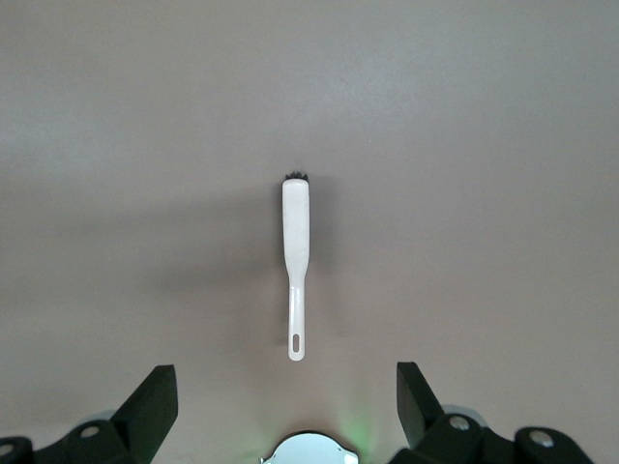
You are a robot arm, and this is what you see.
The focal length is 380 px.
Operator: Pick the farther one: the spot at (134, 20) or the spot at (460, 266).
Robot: the spot at (460, 266)
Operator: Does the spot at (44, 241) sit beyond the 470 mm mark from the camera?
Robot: yes
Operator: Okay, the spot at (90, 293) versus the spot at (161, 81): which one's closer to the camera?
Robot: the spot at (161, 81)
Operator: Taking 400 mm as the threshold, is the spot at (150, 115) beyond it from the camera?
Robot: yes
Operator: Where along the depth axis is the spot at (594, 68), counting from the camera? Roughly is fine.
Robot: approximately 540 mm
